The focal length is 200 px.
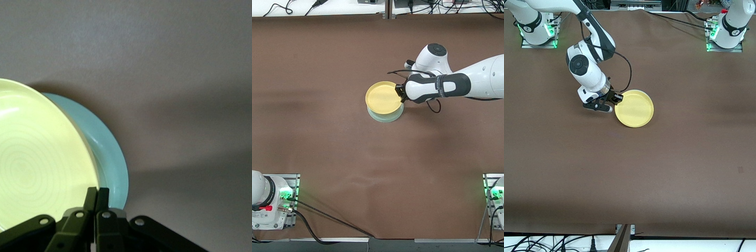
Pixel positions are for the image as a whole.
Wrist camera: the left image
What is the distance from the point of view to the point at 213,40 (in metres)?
0.16

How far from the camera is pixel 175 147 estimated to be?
0.19 m

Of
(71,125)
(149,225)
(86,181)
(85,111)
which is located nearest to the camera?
(149,225)

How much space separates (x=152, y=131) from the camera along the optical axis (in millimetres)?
187

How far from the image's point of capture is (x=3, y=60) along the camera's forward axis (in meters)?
0.20

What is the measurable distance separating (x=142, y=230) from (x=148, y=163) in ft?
0.31

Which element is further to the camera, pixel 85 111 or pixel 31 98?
pixel 85 111

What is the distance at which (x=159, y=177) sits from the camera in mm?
196

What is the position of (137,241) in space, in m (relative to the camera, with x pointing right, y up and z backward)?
(0.006, -0.061, -0.106)

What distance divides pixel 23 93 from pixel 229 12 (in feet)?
0.56

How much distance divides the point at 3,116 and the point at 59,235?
131 millimetres

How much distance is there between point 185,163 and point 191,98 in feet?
0.20

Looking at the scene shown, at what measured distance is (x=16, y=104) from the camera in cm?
17.0

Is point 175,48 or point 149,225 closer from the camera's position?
point 149,225

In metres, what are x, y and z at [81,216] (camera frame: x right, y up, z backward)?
(-0.025, -0.052, -0.114)

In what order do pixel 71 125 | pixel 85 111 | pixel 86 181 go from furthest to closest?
pixel 85 111
pixel 86 181
pixel 71 125

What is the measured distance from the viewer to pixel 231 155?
0.586 feet

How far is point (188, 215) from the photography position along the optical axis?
0.657ft

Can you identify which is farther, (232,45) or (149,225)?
(232,45)

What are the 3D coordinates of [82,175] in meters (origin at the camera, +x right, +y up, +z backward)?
(-0.037, -0.043, -0.173)

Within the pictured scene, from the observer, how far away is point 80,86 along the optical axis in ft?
0.62

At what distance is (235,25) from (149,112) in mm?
92

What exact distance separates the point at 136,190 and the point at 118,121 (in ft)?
0.24
